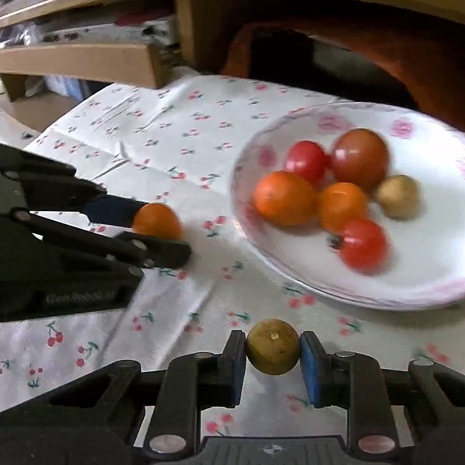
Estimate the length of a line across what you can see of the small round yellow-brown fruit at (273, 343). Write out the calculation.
Actual size ≈ 2.2 cm
Endpoints: (273, 318), (273, 375)
Size in the image = 375 - 318 = 57 px
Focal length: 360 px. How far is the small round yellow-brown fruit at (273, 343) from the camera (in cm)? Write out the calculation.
Distance = focal length × actual size / size in the image = 360 × 2.2 / 57 = 13.9 cm
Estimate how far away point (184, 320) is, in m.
0.196
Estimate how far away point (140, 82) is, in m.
0.369
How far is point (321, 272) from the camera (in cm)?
20.1
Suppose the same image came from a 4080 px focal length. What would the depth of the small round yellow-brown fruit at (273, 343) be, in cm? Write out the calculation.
Distance = focal length × actual size / size in the image = 4080 × 2.2 / 57 = 157.5 cm
